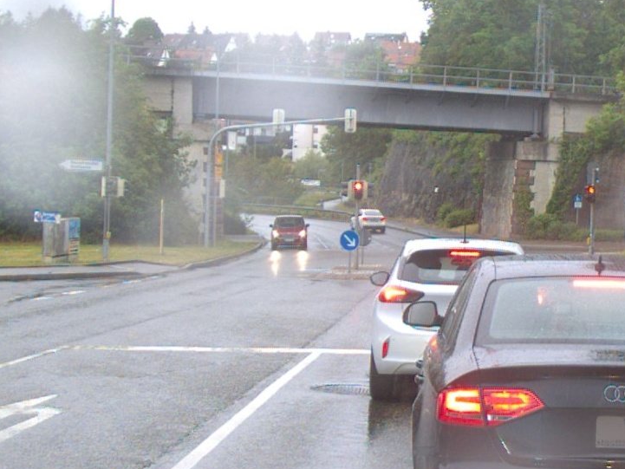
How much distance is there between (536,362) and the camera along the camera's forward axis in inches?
224

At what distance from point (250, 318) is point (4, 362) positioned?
29.0ft

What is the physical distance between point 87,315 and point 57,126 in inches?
1647

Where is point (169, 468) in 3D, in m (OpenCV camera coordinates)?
(-0.90, 1.42, 9.13)

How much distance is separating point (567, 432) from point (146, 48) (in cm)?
7279

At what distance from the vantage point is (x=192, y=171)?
2730 inches

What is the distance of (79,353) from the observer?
17632 millimetres

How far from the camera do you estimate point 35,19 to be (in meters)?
72.8

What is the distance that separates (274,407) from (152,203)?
5364cm

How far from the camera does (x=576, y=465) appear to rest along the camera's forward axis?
18.4 ft

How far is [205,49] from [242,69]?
2179mm

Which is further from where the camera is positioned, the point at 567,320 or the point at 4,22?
the point at 4,22

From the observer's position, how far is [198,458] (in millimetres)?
9412

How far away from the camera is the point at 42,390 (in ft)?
44.2

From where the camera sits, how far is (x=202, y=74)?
3049 inches

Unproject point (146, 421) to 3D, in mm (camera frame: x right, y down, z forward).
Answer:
(-1283, 1404, 11291)

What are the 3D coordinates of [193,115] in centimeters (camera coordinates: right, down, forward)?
(-639, -619, 7792)

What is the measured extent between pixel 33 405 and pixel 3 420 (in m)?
1.11

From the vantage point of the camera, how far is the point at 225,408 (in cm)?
1208

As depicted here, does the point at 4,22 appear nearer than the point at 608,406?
No
